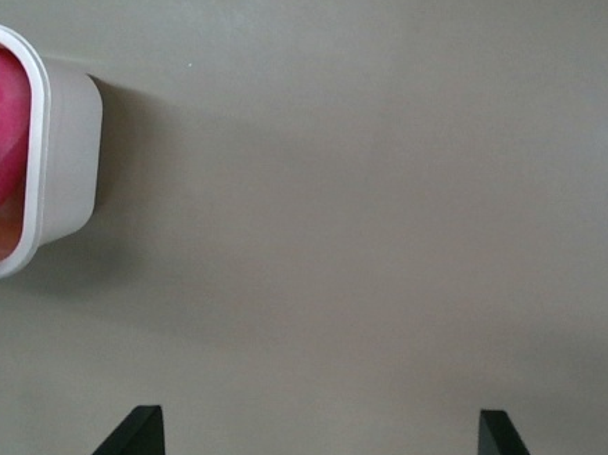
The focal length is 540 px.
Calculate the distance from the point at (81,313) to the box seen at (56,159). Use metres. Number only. 0.236
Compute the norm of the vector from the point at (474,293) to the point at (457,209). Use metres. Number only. 0.098
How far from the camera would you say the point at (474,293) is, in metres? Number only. 0.590
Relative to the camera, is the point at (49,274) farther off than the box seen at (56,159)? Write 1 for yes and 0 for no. 1
